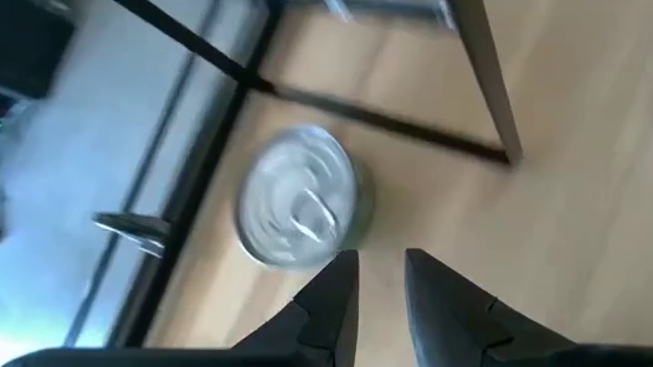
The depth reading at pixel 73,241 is 6.4 ft.
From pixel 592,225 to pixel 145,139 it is 6.3 ft.
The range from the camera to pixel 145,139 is 6.1 ft.
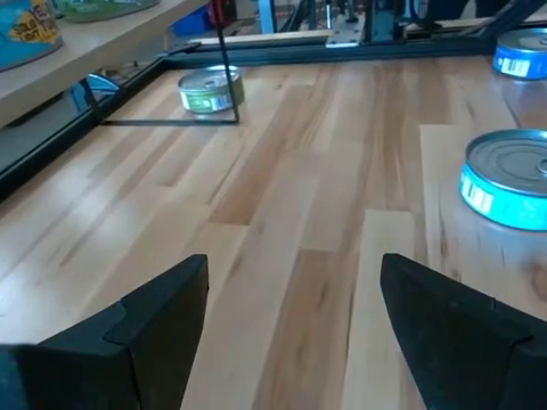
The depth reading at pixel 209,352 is 0.7 ft.
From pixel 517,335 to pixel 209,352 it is 0.6 ft.
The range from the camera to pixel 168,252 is 0.9 ft.
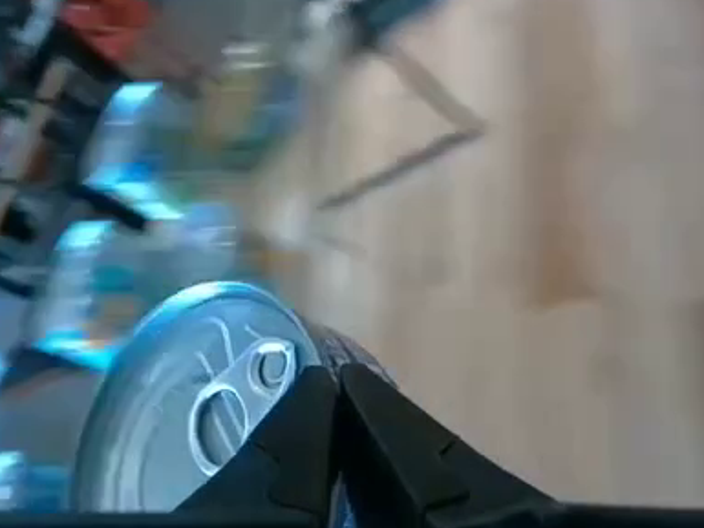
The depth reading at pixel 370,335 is 1.5 ft.
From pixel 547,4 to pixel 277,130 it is 0.9 ft.
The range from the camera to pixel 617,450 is 1.0 ft.
